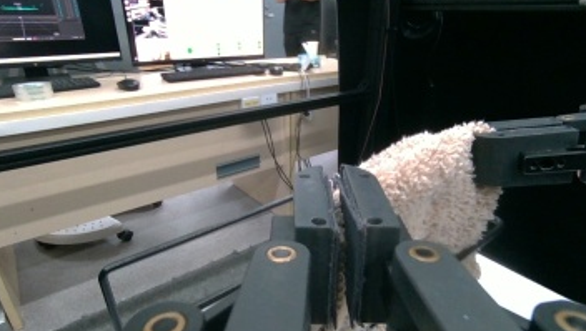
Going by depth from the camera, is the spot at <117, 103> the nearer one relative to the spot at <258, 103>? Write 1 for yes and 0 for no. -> 1
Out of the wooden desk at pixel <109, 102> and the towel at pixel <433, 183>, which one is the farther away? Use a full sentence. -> Between the wooden desk at pixel <109, 102> and the towel at pixel <433, 183>, the object deeper in the scene is the wooden desk.
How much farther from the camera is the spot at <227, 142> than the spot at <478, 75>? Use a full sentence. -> The spot at <227, 142> is farther from the camera than the spot at <478, 75> by 24 cm.
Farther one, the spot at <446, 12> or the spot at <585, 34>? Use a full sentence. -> Of the pair the spot at <446, 12> and the spot at <585, 34>, the one farther out is the spot at <446, 12>.
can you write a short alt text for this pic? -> dark robot grippers hold a fluffy, pale cloth with a computer desk in the background.
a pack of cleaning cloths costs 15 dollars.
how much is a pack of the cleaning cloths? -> a pack of cleaning cloths costs 15 dollars.
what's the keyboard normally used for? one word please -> typing
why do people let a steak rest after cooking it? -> resting lets the juices settle back into the meat so it stays moist when you cut it.
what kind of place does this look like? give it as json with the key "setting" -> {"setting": "office or lab"}
